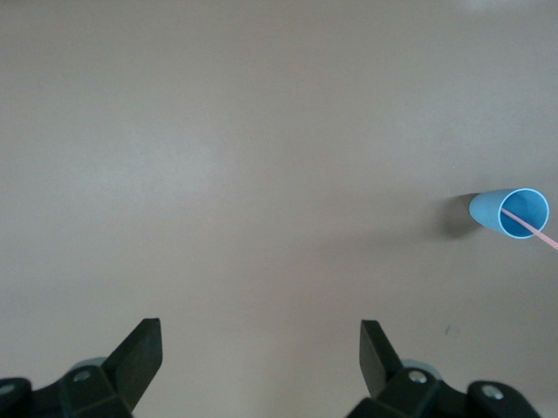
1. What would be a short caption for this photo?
Blue cup on a plain surface
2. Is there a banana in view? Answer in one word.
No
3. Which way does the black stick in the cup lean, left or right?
Right, but the stick is pink
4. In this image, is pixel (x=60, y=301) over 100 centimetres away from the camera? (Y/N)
N
